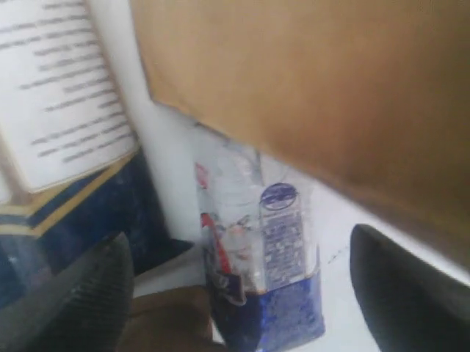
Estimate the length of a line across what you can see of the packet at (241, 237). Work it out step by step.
Actual span ≈ 4.9 cm
Endpoints: (204, 241), (310, 231)
Span in the image = √((310 − 204)² + (241 − 231)²) = 106 px
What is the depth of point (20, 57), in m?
0.120
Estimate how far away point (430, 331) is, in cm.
8.0
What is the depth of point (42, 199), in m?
0.130
